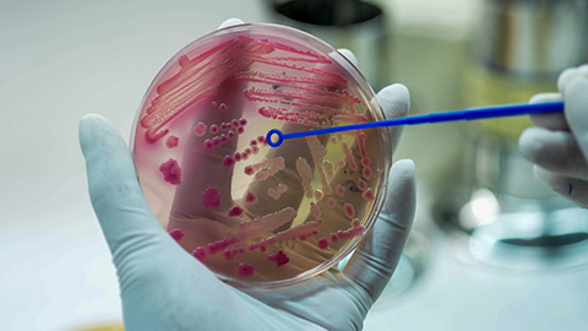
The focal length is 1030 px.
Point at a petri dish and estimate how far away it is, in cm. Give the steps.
Location: (249, 174)
Opposite edges: (197, 39), (325, 270)
Size in pixels = √((325 − 197)² + (270 − 39)²) = 264 px
True size ≈ 9.4 cm
Depth = focal length × true size / size in pixels = 1030 × 9.4 / 264 = 36.7 cm
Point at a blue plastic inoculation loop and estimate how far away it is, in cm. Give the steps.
Location: (430, 119)
Opposite edges: (266, 136), (562, 104)
Size in pixels = √((562 − 266)² + (136 − 104)²) = 298 px
True size ≈ 9.3 cm
Depth = focal length × true size / size in pixels = 1030 × 9.3 / 298 = 32.1 cm
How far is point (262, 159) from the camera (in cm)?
36.7
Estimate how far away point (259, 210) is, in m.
0.37
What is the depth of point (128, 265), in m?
0.34
